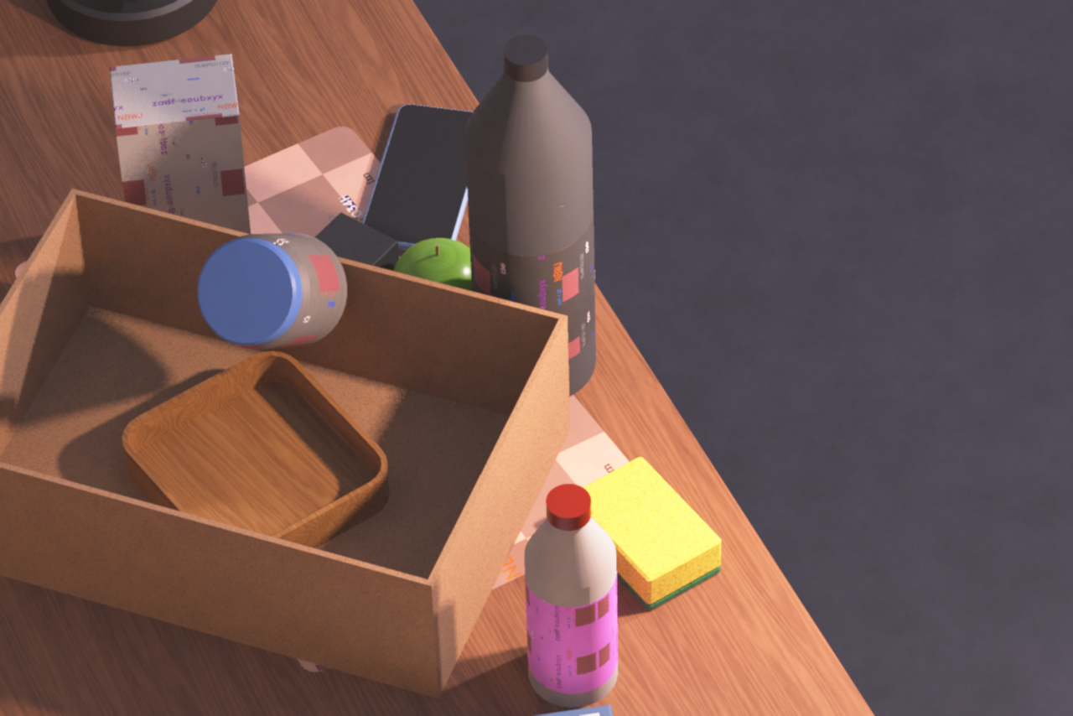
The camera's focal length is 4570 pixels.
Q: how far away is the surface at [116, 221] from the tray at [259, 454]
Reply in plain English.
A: A straight line from the tray at [259, 454] to the surface at [116, 221] would be 0.20 metres long.
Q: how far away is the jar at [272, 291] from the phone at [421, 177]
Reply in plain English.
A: A straight line from the phone at [421, 177] to the jar at [272, 291] would be 0.33 metres long.
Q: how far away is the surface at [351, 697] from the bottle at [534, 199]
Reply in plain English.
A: A straight line from the bottle at [534, 199] to the surface at [351, 697] would be 0.36 metres long.
